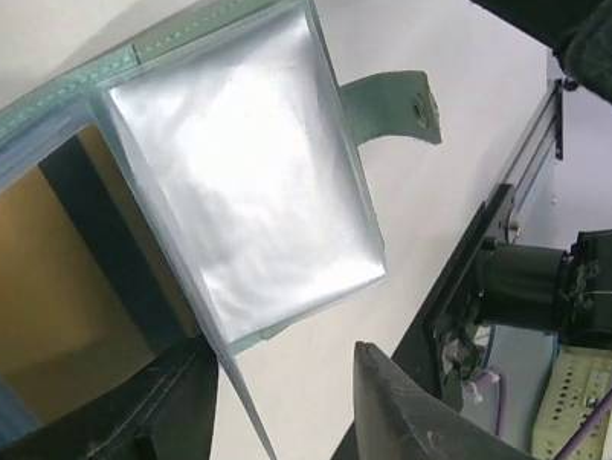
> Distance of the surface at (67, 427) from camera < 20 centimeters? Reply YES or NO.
YES
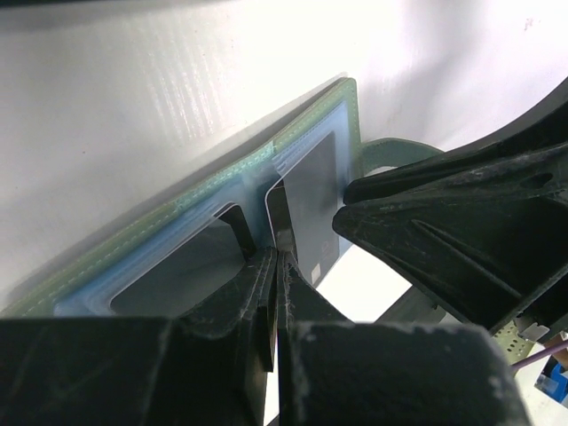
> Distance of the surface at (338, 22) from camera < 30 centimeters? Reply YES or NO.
YES
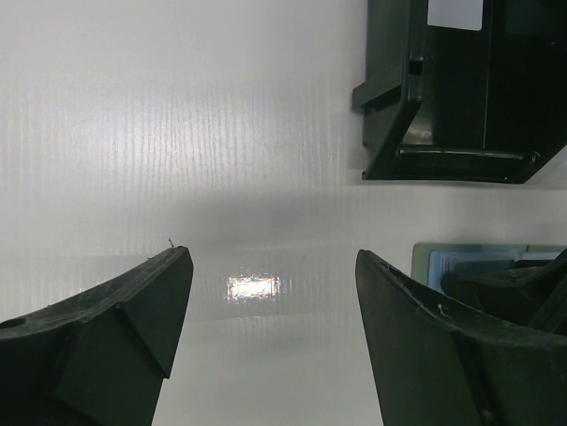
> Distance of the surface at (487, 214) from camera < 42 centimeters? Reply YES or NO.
YES
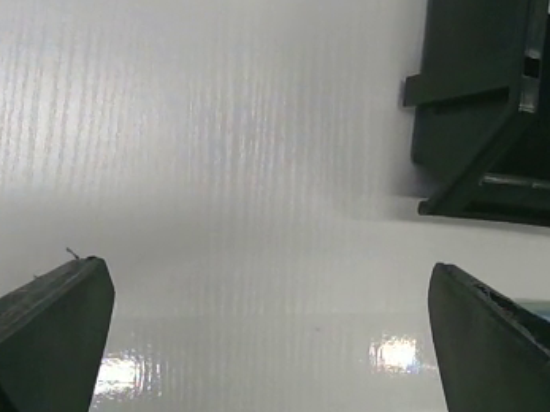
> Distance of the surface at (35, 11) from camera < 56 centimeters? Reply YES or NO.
YES
